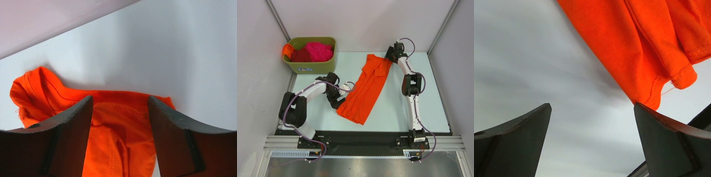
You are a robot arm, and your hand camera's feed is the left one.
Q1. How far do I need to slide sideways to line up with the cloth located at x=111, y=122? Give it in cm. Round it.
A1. 1 centimeter to the left

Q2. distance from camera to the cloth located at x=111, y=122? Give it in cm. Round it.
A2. 16 centimeters

